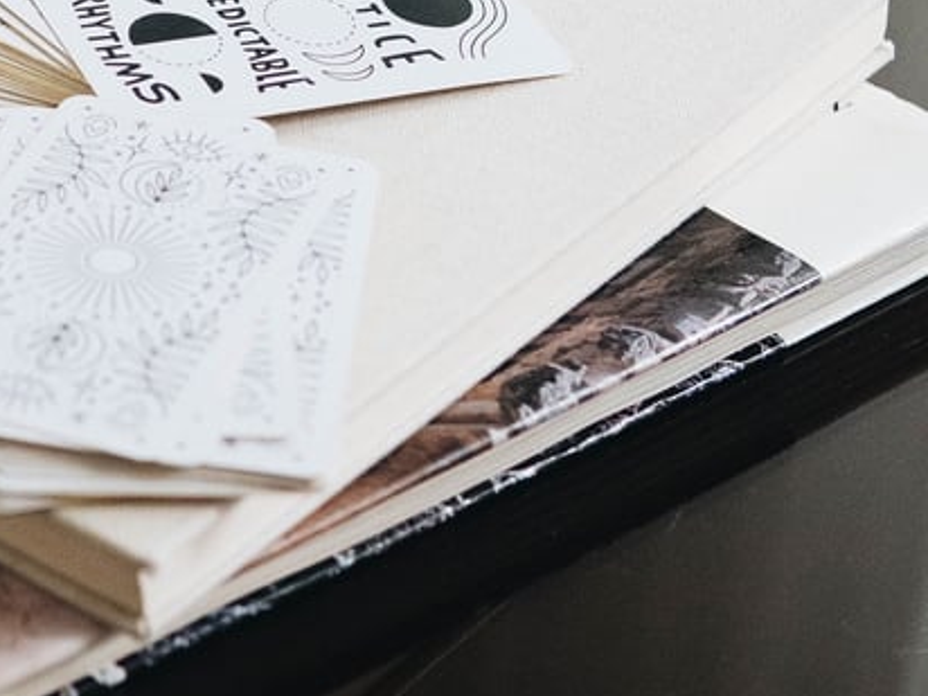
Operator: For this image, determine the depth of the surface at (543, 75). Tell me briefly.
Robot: The camera is 81.3cm from the surface at (543, 75).
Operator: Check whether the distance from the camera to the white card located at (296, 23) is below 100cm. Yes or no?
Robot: Yes
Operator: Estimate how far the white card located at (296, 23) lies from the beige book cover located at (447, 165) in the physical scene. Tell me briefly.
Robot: Estimated: 5.8cm.
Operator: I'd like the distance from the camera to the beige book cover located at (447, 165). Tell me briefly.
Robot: I'd estimate 78.3cm.
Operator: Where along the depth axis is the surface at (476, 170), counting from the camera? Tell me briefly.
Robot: Around 78.2cm.
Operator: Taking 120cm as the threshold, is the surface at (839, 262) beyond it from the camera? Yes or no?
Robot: No
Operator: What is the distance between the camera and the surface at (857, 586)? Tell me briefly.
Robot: It's about 74.9cm away.
